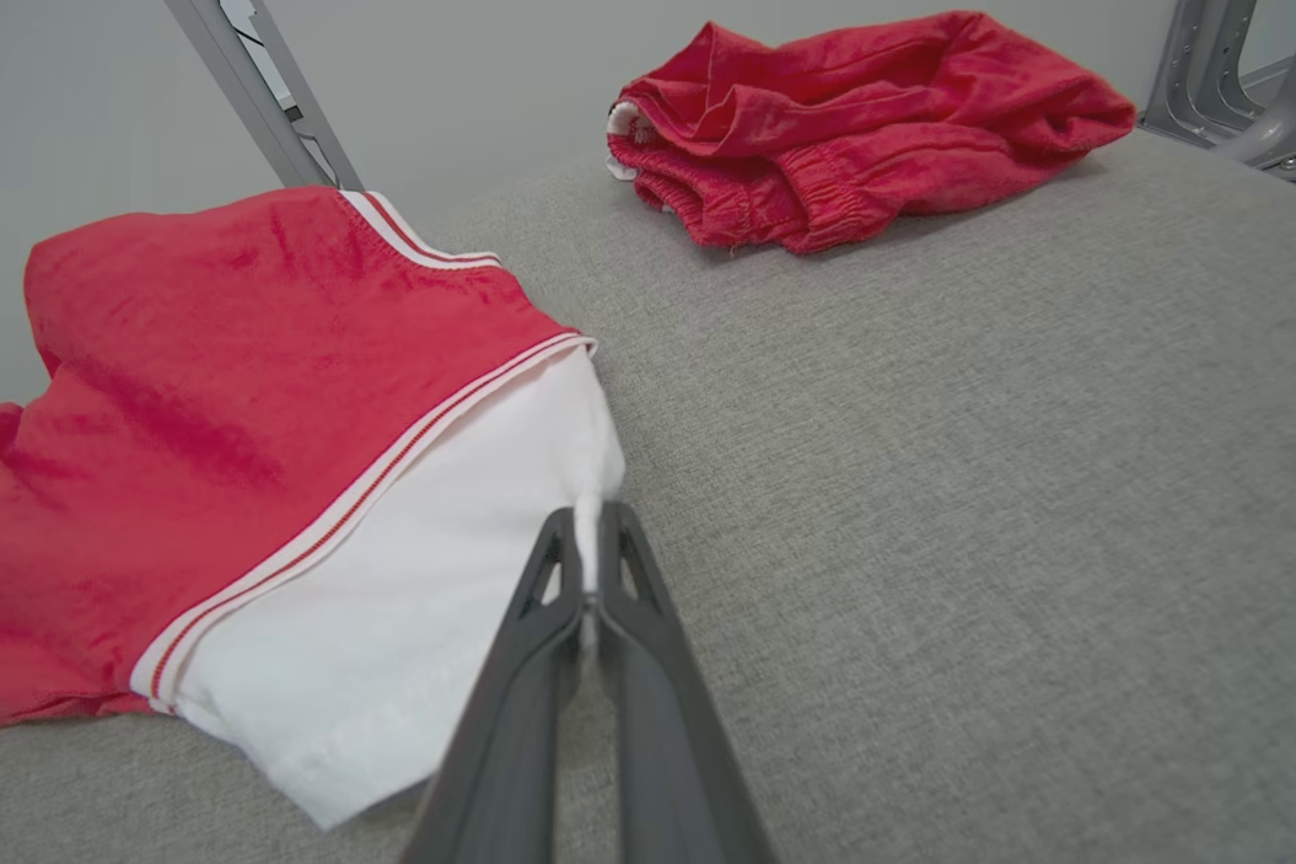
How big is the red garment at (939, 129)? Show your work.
Actual span ≈ 19.2 cm
Edge pixels: (610, 145), (1132, 120)
Apparent span = √((1132 - 610)² + (145 - 120)²) = 523 px
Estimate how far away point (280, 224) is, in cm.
24.0
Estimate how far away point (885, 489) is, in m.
0.15
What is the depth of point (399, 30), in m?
0.53
